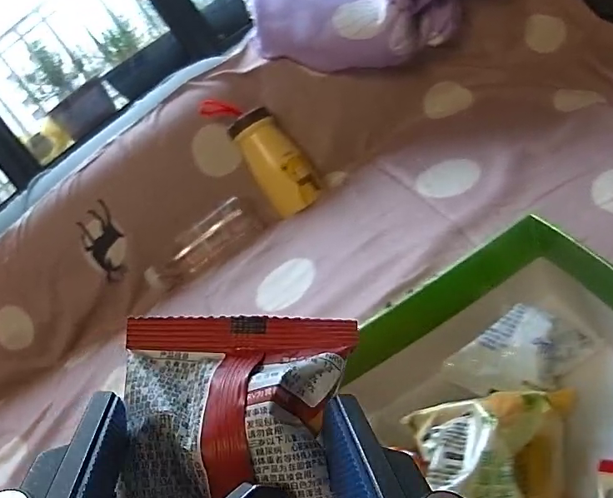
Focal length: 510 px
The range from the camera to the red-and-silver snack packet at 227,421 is 4 inches.
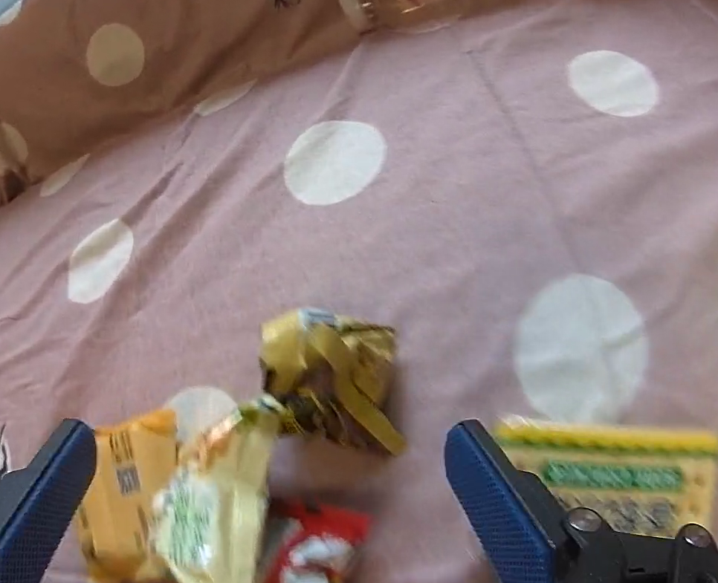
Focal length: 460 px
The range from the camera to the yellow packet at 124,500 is 7 inches.
